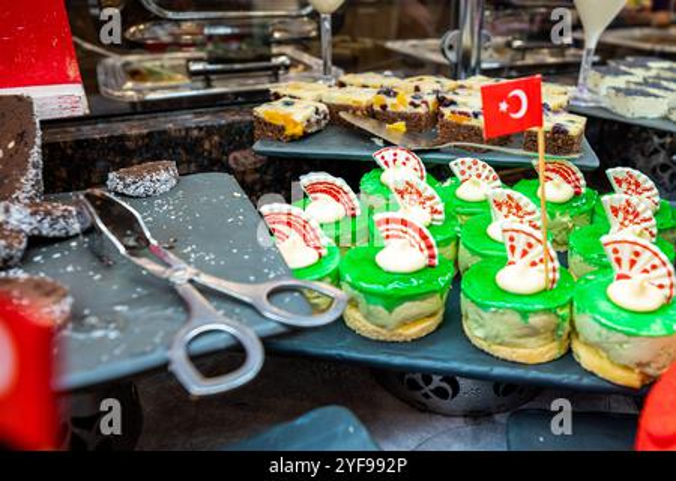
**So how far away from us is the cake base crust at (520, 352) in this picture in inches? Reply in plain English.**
22.3 inches, roughly.

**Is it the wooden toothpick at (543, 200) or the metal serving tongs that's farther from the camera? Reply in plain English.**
I'd go with the wooden toothpick.

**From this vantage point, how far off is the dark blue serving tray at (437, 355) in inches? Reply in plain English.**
Roughly 22.7 inches.

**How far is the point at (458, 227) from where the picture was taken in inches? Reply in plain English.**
26.6 inches from the camera.

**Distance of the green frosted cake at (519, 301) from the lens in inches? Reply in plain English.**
About 22.0 inches.

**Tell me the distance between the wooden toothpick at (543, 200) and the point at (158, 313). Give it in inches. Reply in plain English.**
I get 9.1 inches.

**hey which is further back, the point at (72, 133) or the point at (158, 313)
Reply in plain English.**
Farther: the point at (72, 133)

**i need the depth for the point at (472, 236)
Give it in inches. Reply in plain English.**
About 25.6 inches.

